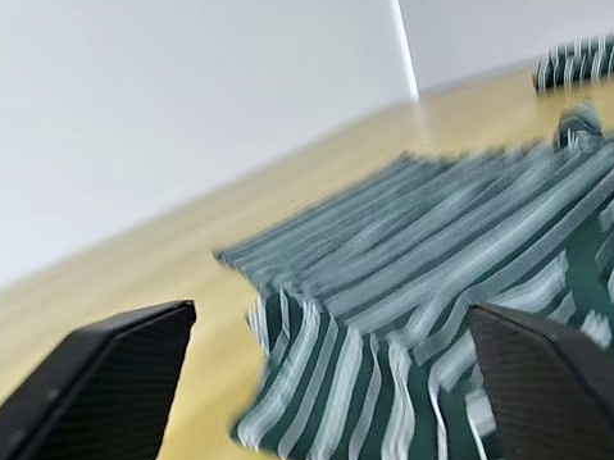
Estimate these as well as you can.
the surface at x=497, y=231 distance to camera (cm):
27.7
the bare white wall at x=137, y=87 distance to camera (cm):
68.6
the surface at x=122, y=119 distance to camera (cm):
67.8
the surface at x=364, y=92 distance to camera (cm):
95.1
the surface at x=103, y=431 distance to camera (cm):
6.2
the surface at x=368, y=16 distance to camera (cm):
93.7
